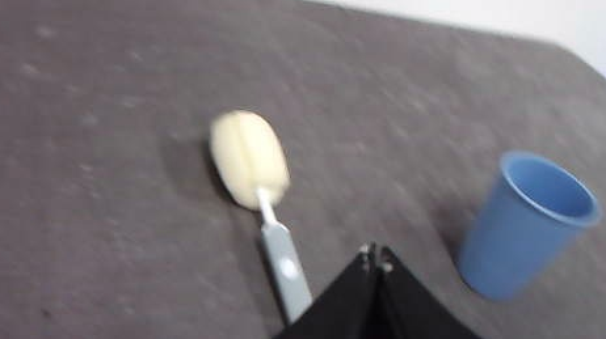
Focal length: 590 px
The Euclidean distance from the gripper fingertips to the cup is 0.33 meters.
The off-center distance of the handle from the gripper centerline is 0.06 meters left.
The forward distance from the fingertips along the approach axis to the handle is 0.24 meters.
